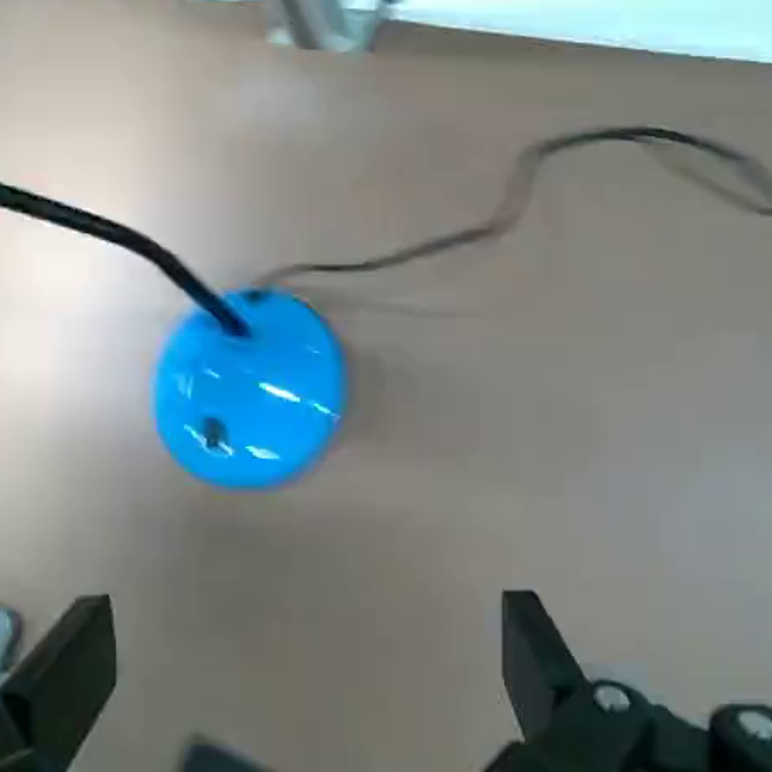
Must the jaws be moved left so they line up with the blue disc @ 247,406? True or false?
True.

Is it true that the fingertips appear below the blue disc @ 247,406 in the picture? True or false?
True.

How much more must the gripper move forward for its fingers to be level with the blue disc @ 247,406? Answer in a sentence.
Along where the gripper points, the separation between its tips and the blue disc @ 247,406 is 264 mm.

